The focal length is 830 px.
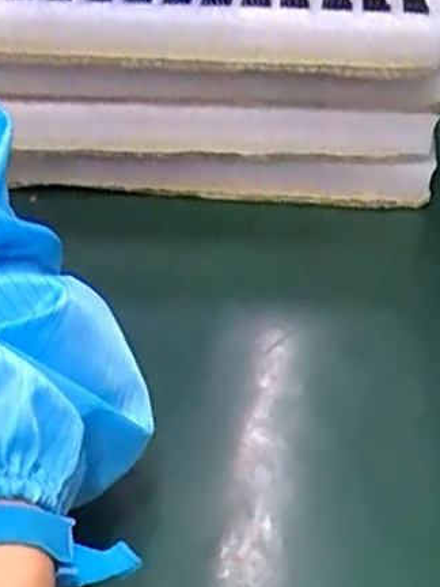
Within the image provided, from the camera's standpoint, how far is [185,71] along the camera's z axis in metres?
0.552

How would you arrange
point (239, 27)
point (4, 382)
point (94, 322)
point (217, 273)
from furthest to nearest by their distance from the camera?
point (217, 273), point (239, 27), point (94, 322), point (4, 382)

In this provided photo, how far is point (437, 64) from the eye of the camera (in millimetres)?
536

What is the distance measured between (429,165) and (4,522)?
40.6cm

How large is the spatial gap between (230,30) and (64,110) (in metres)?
0.123

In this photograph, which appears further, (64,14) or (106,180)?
(106,180)

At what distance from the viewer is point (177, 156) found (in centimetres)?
58.8

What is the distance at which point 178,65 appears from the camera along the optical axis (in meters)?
0.554

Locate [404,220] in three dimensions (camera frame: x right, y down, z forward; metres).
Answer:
(0.133, -0.050, 0.613)

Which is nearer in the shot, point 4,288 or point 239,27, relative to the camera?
point 4,288

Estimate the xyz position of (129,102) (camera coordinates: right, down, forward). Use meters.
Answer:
(-0.058, -0.119, 0.570)

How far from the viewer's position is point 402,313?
624 millimetres

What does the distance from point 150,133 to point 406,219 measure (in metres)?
0.189

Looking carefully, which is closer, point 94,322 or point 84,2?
point 94,322

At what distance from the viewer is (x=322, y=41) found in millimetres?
524

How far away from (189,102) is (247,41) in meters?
0.053

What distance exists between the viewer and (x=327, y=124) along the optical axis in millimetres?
560

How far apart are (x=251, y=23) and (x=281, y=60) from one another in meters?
0.027

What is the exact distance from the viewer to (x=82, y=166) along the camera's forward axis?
606mm

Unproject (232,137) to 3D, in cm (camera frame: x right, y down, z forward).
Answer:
(0.9, -9.9, 57.5)

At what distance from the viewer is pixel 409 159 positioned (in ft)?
1.862

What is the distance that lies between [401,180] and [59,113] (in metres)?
0.231

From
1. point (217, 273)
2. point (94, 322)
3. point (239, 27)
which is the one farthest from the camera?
point (217, 273)
